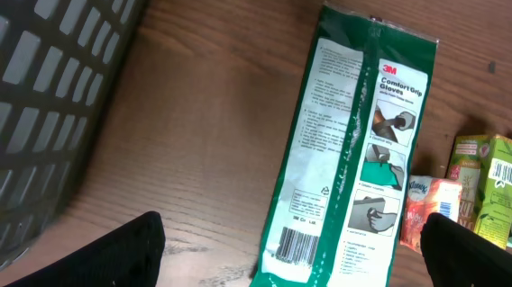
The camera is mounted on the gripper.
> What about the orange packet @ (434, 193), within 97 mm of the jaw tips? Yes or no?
No.
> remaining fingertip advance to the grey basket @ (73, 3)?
110 mm.
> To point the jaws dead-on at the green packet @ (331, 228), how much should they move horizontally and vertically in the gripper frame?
Right: 40 mm and down: 143 mm.
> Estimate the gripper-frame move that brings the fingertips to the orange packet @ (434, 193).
Right: 134 mm, down: 105 mm and forward: 146 mm.
